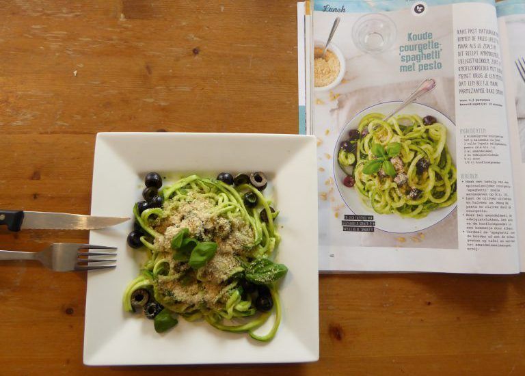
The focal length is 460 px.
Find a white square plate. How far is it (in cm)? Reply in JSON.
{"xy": [201, 159], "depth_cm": 45.5}
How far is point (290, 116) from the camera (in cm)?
50.5
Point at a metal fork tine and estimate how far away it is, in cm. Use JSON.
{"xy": [93, 267], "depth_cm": 42.9}
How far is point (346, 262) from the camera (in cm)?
48.6
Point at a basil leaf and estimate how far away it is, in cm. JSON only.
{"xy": [264, 271], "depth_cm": 42.9}
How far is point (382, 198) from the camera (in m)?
0.494
